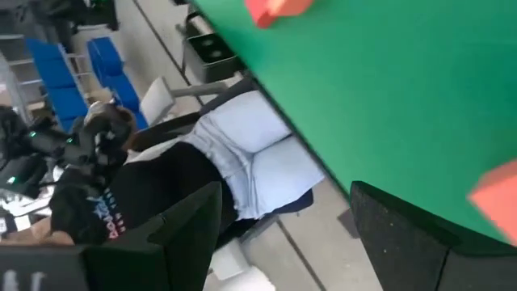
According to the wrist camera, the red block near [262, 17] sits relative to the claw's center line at 8 cm up.
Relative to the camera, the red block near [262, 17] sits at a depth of 22 cm.
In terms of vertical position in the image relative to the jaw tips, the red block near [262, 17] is further up.
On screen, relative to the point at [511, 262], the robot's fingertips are higher.
